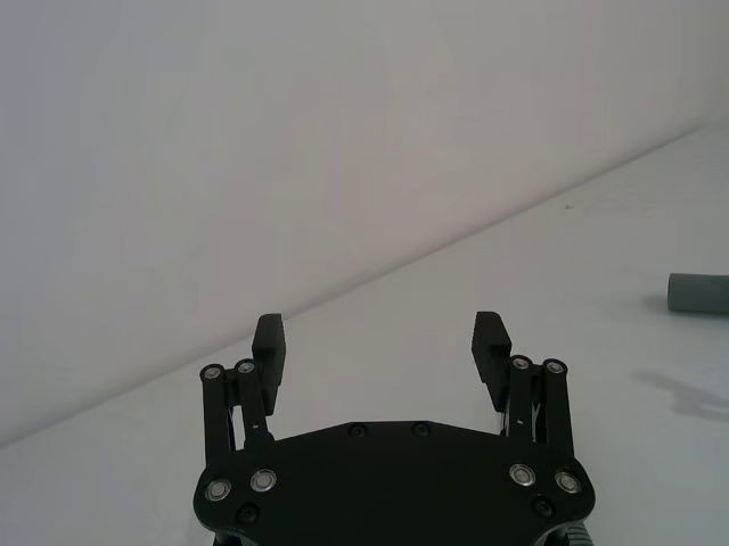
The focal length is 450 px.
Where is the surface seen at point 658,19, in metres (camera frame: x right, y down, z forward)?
(0.381, -0.329, 0.572)

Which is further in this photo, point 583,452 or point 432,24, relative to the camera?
point 432,24

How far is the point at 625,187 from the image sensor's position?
0.569 metres

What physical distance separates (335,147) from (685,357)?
12.51 inches

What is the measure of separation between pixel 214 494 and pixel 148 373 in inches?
13.88

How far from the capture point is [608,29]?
0.538 meters

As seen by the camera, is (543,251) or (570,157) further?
(570,157)

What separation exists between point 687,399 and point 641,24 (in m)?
0.505

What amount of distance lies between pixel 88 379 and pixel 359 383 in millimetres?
235

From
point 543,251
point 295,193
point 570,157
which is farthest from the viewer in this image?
point 570,157

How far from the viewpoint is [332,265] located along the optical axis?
0.454 meters

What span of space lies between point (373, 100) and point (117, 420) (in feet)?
1.186

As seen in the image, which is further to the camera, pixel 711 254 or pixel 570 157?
pixel 570 157

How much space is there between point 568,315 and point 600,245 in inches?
5.19

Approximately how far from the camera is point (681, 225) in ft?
1.507

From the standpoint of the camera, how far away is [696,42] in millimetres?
633

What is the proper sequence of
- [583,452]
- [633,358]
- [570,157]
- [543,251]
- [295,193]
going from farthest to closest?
[570,157] → [543,251] → [295,193] → [633,358] → [583,452]

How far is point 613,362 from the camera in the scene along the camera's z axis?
319 millimetres

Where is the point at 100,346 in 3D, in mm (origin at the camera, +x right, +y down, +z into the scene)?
(-222, 61, 375)

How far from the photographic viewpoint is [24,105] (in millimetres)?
284

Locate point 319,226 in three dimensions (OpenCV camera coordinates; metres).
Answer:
(-0.042, -0.045, 0.427)

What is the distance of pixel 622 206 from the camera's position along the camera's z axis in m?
0.527

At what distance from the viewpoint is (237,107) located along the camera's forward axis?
1.137 ft
